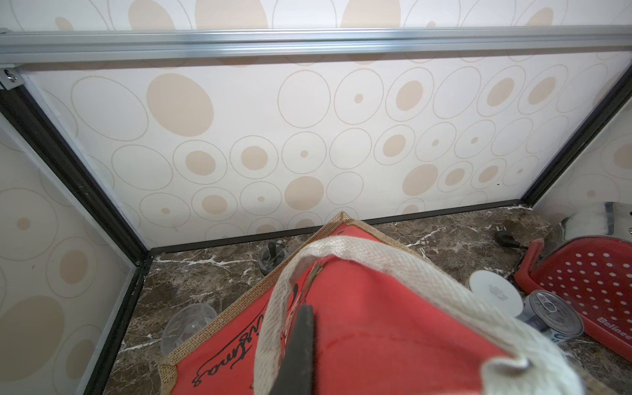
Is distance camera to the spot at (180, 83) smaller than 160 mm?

No

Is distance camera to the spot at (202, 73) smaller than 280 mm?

No

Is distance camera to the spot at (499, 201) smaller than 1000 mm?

Yes

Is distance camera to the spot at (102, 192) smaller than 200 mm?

No

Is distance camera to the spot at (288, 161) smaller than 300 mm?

No

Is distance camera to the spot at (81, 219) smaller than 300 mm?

No

